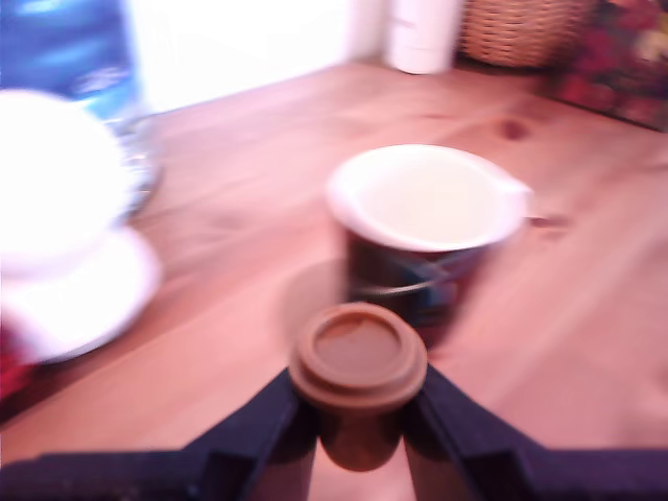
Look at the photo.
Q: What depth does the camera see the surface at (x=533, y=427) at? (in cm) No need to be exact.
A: 21
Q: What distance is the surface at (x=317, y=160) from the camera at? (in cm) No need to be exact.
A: 37
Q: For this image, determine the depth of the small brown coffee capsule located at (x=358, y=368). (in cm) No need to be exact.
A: 10
